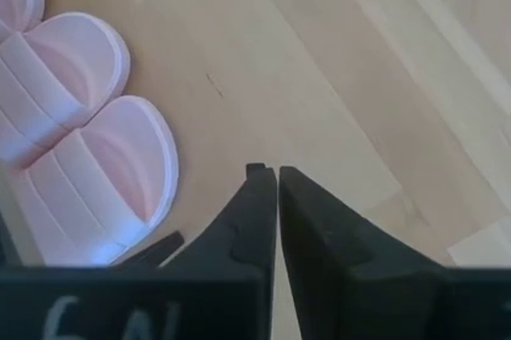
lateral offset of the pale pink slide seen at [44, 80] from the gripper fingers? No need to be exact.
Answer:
About 18 cm left.
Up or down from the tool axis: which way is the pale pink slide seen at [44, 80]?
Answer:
Go down.
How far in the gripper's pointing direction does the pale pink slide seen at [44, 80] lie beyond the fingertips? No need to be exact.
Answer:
23 cm or so.
